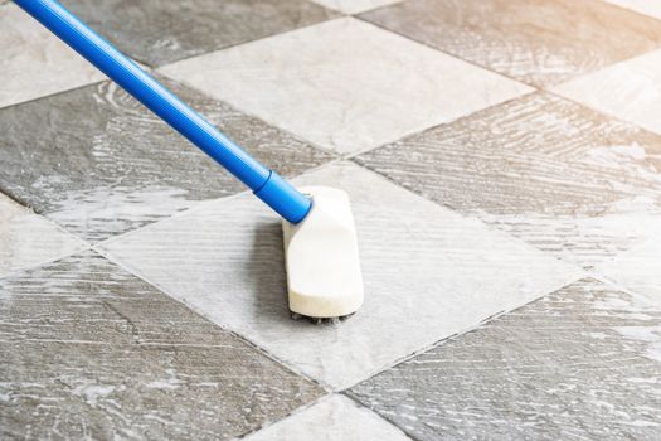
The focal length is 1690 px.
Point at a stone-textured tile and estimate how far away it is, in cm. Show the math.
Pixel: (397, 272)
Opposite edges: (102, 250), (578, 276)
Size in the image = √((578 − 102)² + (276 − 250)²) = 477 px
True size ≈ 41.5 cm
Distance from the camera = focal length × true size ÷ size in the image = 1690 × 41.5 ÷ 477 = 147.0 cm
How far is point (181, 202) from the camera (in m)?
1.579
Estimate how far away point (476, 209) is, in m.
1.583
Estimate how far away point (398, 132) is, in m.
1.732
